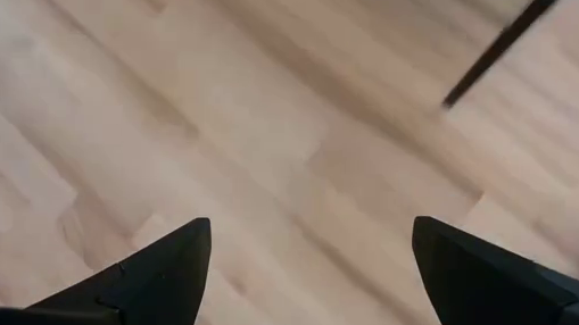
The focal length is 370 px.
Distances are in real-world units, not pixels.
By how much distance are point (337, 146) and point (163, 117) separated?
19.2 cm

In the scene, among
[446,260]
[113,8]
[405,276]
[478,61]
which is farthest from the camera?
[113,8]

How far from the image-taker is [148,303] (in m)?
0.066

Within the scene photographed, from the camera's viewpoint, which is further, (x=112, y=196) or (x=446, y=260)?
(x=112, y=196)

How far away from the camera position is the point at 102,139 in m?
0.405

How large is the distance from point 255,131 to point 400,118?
0.492 feet

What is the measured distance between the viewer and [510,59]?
0.377m

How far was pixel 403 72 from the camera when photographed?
0.385 metres

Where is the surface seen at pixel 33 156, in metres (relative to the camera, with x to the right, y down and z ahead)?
(-0.291, -0.007, 0.409)

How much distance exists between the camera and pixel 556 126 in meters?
0.361

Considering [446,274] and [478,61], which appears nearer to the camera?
[446,274]

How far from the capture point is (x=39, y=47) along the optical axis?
43.4cm

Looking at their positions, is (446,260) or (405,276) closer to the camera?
(446,260)

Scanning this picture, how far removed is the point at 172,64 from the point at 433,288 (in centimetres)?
38.7

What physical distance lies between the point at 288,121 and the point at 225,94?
0.247 ft

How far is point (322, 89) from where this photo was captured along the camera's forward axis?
39.0 cm

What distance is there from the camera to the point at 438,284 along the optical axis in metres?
0.094

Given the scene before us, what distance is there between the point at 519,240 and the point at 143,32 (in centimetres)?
45.1

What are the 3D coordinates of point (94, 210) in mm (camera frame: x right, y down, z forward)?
(-210, 52, 391)

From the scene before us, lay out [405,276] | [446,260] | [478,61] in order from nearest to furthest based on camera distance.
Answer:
[446,260]
[405,276]
[478,61]

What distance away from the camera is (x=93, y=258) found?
0.382 m

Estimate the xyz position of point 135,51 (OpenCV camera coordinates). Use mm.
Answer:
(-177, -128, 420)

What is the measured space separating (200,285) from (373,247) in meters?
0.287
